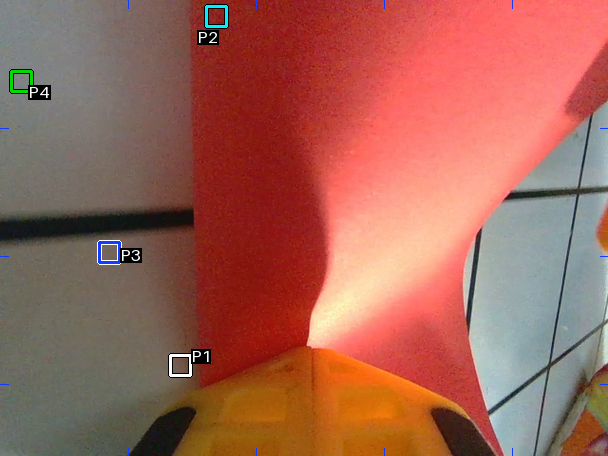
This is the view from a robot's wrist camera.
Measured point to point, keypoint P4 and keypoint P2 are 33 millimetres apart.
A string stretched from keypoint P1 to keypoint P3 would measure 27 millimetres.
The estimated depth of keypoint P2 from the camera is 66 millimetres.
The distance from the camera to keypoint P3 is 63 millimetres.
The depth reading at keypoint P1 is 74 millimetres.
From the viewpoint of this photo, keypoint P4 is 52 millimetres away.
